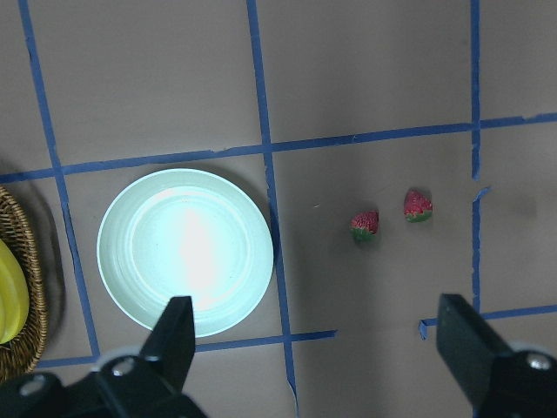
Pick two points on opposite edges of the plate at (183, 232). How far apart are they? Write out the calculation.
Physical size: about 19.8 cm
Opposite edges: (97, 237), (273, 265)
Size in pixels = sqrt((273 - 97)^2 + (265 - 237)^2) = 178 px
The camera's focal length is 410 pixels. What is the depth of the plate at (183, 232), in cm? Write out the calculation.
Distance from the camera = focal length * physical size / size in pixels = 410 * 19.8 / 178 = 45.6 cm
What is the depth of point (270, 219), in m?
0.475
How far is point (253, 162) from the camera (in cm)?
46.1
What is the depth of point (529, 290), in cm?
50.3
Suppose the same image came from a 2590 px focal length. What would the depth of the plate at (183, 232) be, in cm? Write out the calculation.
Distance from the camera = focal length * physical size / size in pixels = 2590 * 19.8 / 178 = 288.1 cm
